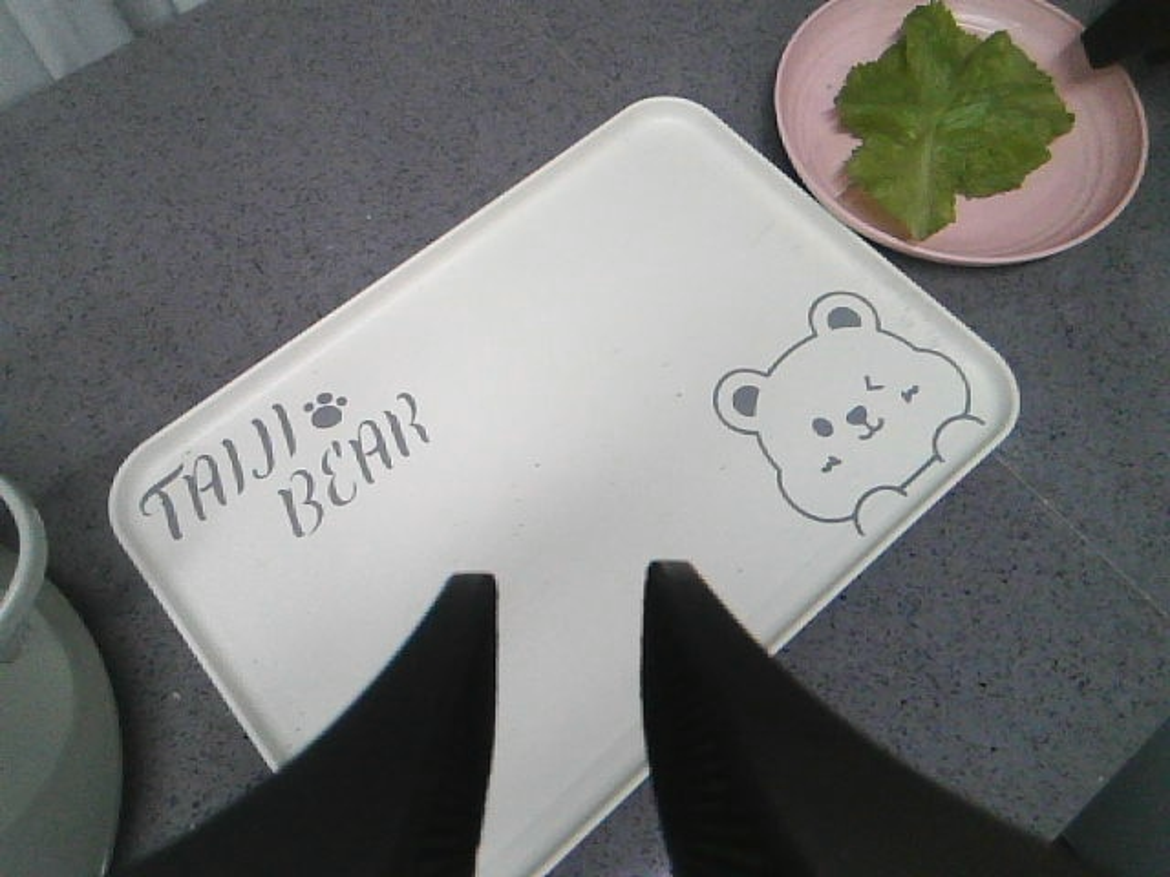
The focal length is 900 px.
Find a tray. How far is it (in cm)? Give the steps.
Pixel: (615, 375)
Edges: (255, 742), (817, 209)
Size in pixels = √((817 − 255)² + (742 − 209)²) = 775 px
True size ≈ 38.0 cm
Distance from the camera = focal length × true size ÷ size in pixels = 900 × 38.0 ÷ 775 = 44.1 cm
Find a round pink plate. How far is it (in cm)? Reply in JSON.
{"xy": [1074, 196], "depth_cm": 50.1}
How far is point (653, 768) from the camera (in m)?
0.11
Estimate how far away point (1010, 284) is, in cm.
48.6
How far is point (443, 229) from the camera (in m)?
0.51
